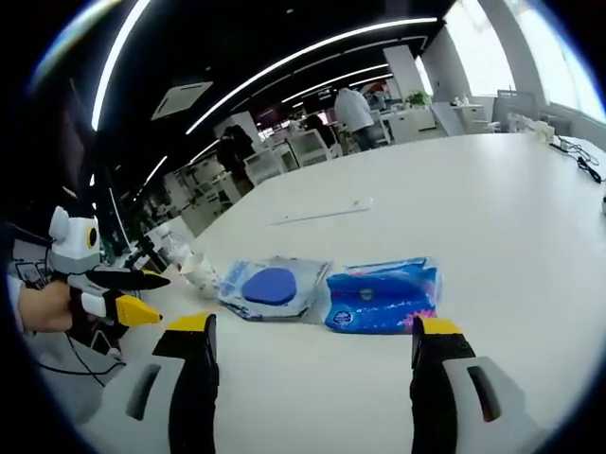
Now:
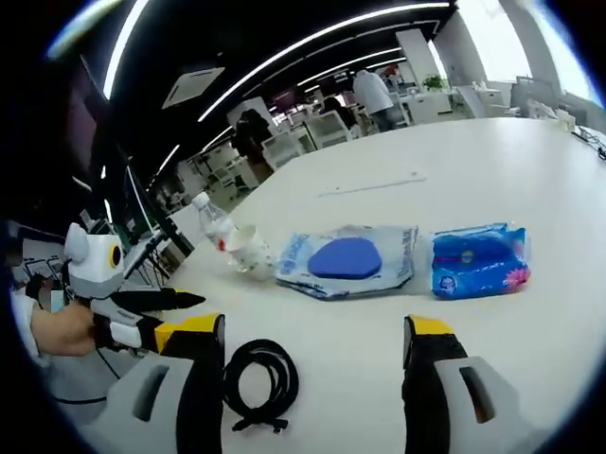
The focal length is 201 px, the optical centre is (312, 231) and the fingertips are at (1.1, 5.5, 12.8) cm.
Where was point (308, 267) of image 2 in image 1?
[241, 291]
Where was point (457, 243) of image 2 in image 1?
[352, 281]
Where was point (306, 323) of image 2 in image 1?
[232, 336]
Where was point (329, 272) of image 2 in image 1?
[254, 297]
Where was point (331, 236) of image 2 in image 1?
[265, 265]
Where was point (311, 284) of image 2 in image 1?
[239, 306]
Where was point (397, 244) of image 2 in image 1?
[312, 276]
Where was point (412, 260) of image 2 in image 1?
[317, 293]
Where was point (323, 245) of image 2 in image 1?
[256, 272]
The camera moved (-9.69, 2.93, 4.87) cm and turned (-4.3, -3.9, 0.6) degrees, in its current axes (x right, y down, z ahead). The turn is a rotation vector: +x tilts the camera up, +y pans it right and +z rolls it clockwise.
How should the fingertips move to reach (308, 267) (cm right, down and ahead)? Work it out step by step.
Same point in image 1: (241, 291)
Lens distortion: too large to triangulate
Depth by eye ≈ 30.0 cm
Right of the camera = (x − centre x) × depth / focal length = (308 − 312) × 30.0 / 201 = -0.6 cm
Down from the camera = (y − centre y) × depth / focal length = (267 − 231) × 30.0 / 201 = 5.4 cm
Offset = (right, down, depth) − fingertips = (-0.6, 5.4, 30.0) − (1.1, 5.5, 12.8) = (-1.7, -0.1, 17.2) cm
If I closed now, would that point be between the fingertips? no
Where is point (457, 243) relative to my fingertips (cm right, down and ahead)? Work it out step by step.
Same point in image 1: (352, 281)
Lens distortion: too large to triangulate
Depth by eye ≈ 18.2 cm
Right of the camera ≈ 16.3 cm
Down from the camera ≈ 1.4 cm
Offset = (right, down, depth) − fingertips = (16.3, 1.4, 18.2) − (1.1, 5.5, 12.8) = (15.2, -4.1, 5.4) cm
If I closed now, would that point be between the fingertips? no
